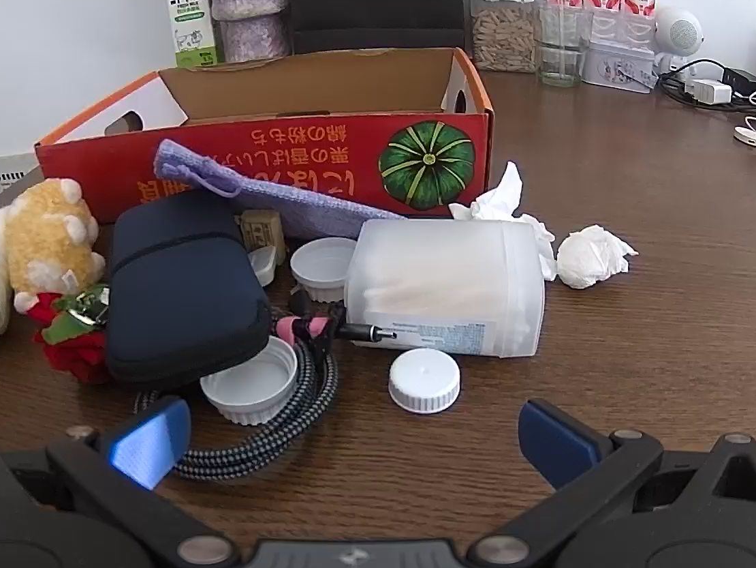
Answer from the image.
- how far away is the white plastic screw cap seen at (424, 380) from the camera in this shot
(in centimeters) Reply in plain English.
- The camera sees the white plastic screw cap seen at (424, 380) at a depth of 20.4 cm.
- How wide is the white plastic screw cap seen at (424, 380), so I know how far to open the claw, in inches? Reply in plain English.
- The white plastic screw cap seen at (424, 380) is roughly 1.2 in across.
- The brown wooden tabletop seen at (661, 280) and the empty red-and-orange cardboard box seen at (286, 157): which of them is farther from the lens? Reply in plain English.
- Comparing the empty red-and-orange cardboard box seen at (286, 157) and the brown wooden tabletop seen at (661, 280), the more distant object is the empty red-and-orange cardboard box.
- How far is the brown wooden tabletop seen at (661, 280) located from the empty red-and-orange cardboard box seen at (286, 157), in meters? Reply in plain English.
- The segment joining the brown wooden tabletop seen at (661, 280) and the empty red-and-orange cardboard box seen at (286, 157) has a length of 0.242 m.
